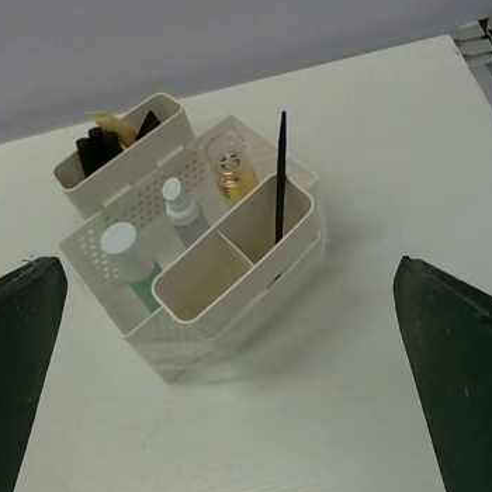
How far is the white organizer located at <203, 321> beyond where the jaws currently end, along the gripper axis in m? ~0.096 metres
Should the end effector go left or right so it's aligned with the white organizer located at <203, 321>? Left
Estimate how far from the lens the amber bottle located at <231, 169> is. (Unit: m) ~0.475 metres
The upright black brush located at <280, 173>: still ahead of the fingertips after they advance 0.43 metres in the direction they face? No
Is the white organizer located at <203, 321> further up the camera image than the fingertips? No
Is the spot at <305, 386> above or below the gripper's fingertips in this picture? Below
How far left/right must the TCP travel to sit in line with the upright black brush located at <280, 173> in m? 0.037 metres to the right
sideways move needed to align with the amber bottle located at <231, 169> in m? 0.003 metres to the right
